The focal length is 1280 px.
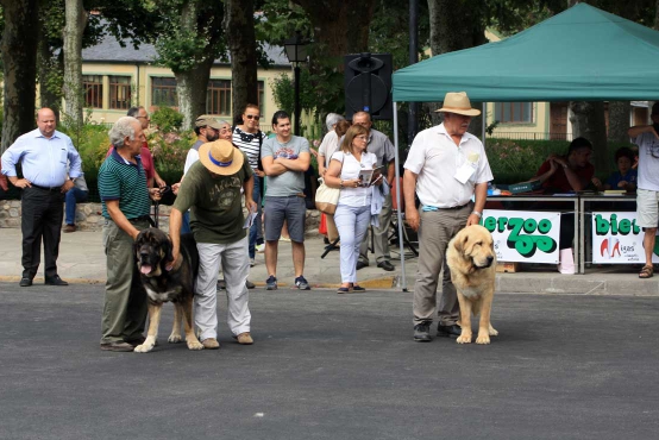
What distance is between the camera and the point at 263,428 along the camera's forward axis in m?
7.22

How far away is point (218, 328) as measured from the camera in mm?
11146

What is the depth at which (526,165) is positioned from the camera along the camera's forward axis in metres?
35.3

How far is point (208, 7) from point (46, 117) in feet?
121

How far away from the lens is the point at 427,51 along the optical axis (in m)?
68.0

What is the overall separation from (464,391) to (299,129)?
17.4 metres

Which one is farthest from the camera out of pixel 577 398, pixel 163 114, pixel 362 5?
pixel 163 114

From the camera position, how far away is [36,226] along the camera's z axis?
13970 millimetres

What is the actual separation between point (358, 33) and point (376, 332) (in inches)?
430

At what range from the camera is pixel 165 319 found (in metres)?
11.6

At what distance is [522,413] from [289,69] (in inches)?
2546

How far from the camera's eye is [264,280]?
15.0 m

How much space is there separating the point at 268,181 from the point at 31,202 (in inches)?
101

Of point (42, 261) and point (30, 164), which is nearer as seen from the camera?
point (30, 164)

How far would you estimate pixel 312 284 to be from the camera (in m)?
14.9

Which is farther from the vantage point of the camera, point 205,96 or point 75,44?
point 205,96

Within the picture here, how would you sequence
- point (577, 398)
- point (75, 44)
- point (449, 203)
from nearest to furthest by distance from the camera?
point (577, 398)
point (449, 203)
point (75, 44)

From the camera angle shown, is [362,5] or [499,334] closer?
[499,334]

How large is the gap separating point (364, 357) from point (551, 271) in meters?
5.89

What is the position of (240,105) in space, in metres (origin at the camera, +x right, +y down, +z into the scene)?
(-1.58, -2.04, 22.78)

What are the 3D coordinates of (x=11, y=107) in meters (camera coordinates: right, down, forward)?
(-5.70, -2.01, 22.95)

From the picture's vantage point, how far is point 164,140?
2641 cm

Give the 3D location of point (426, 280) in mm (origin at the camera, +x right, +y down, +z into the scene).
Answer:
(778, 482, 10281)
